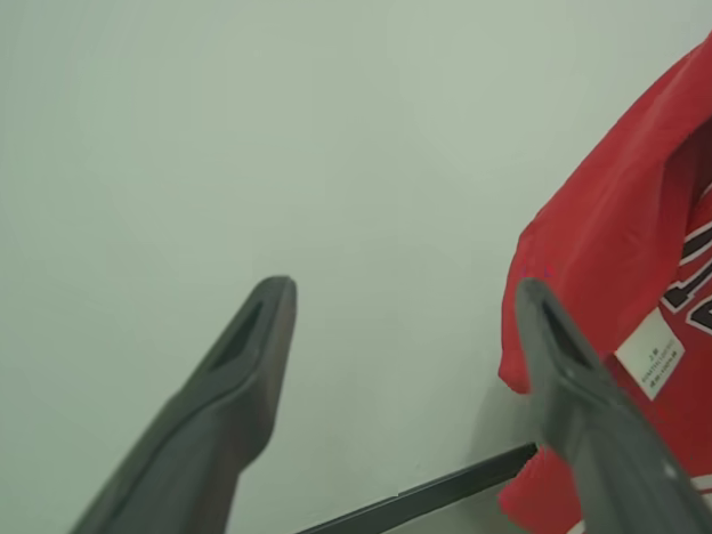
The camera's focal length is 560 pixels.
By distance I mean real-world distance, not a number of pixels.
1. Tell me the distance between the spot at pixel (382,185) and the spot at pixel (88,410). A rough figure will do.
33 centimeters
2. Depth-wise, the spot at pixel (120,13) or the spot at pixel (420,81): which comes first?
the spot at pixel (120,13)
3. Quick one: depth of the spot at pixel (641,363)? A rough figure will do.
21 centimeters
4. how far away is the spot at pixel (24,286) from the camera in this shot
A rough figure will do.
44 centimeters
